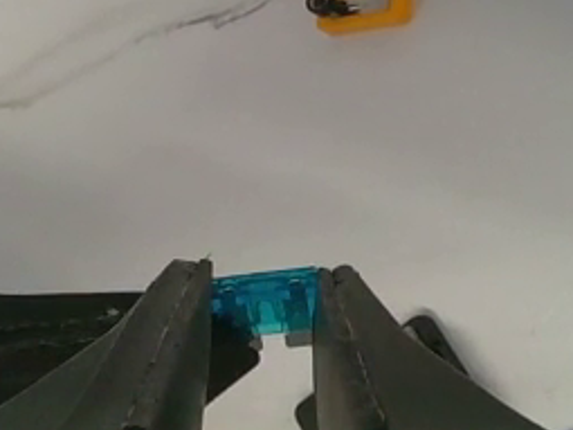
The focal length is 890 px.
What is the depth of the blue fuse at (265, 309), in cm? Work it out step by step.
True size ≈ 1.0 cm
Edge pixels: (264, 273), (267, 333)
Apparent size = √((267 − 264)² + (333 − 273)²) = 60 px
Distance from the camera = focal length × true size / apparent size = 890 × 1.0 / 60 = 14.8 cm
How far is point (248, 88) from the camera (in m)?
0.389
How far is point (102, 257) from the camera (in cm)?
43.1
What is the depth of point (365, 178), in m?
0.351
